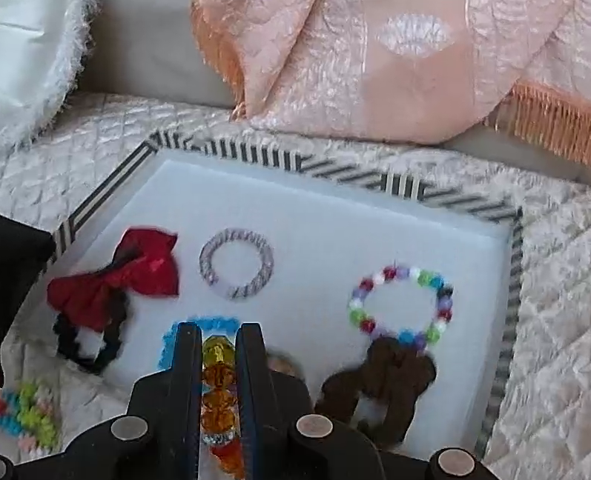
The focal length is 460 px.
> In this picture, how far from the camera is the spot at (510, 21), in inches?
Somewhere near 11.5 inches.
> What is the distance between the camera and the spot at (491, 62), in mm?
The depth is 320 millimetres.
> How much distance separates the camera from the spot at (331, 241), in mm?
Around 344 millimetres.
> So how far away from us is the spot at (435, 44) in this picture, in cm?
It's about 33.7 centimetres away.
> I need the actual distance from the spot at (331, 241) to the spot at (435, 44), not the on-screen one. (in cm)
About 18.1 centimetres, straight-line.
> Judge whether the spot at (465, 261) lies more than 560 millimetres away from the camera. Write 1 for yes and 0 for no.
0
